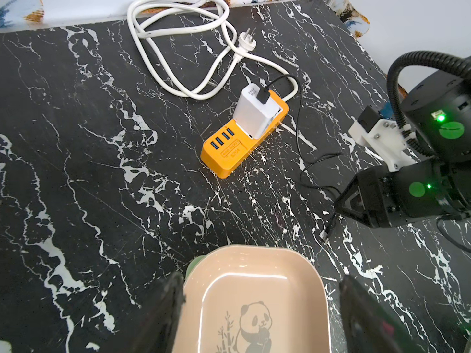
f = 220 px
Shift the hand to face the pink-beige panda tray at <253, 294>: how much over and up or down (mm)?
Answer: left 9 millimeters and down 129 millimeters
Along the hand's own axes, what displacement gets it to the white charger at <253, 116> (mm)?
Answer: left 12 millimeters, up 12 millimeters and forward 217 millimeters
How far across, left or right, is the orange power strip at <237, 150> from the jaws (mm)?
Answer: left 34 millimeters
Estimate how much forward motion is left before the fingertips draw even with the pink-beige panda tray at <253, 294>. [mm]
Answer: 83 millimeters
What is the projected distance from the fingertips to the orange power strip at <237, 150> along the approach direction (mm)?
Answer: 210 millimeters
